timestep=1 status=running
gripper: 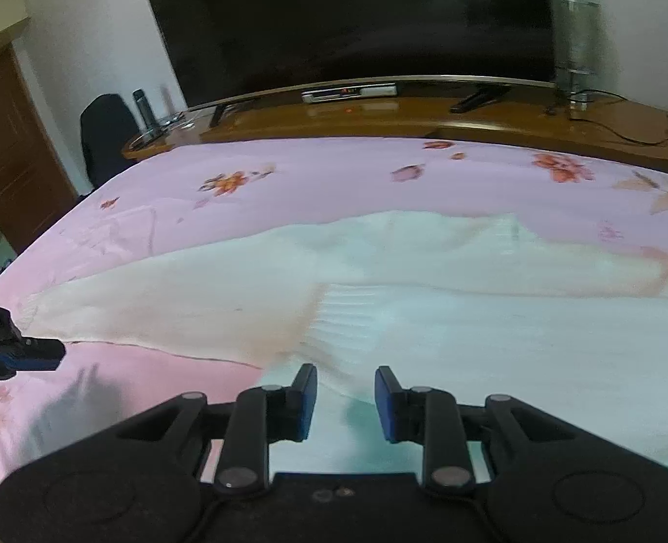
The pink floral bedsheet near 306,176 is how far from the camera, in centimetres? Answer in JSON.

{"value_cm": 40.3}

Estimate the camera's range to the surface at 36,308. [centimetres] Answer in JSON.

{"value_cm": 34.3}

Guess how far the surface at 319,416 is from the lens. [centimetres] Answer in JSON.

{"value_cm": 17.9}

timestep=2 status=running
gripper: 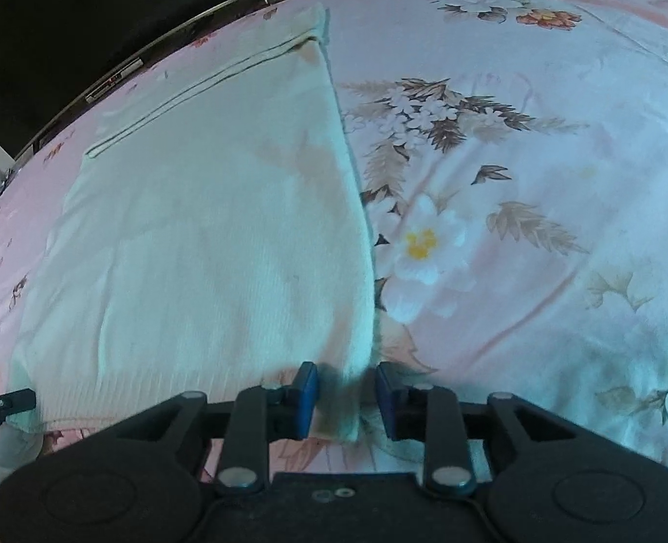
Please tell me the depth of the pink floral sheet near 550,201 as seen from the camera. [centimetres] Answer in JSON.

{"value_cm": 16.9}

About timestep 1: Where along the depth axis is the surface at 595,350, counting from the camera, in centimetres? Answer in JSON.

{"value_cm": 16.5}

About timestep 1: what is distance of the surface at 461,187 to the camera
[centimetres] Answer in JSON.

{"value_cm": 32.2}

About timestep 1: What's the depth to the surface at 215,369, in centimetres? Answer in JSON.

{"value_cm": 22.2}

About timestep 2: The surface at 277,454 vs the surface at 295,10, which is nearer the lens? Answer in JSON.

{"value": "surface at 277,454"}

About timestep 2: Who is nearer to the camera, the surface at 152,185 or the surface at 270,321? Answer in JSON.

{"value": "surface at 270,321"}

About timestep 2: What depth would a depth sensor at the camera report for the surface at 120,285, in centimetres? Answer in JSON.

{"value_cm": 23.9}

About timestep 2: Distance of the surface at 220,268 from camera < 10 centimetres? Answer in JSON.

{"value": false}

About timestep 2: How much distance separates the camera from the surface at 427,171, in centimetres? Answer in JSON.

{"value_cm": 20.7}

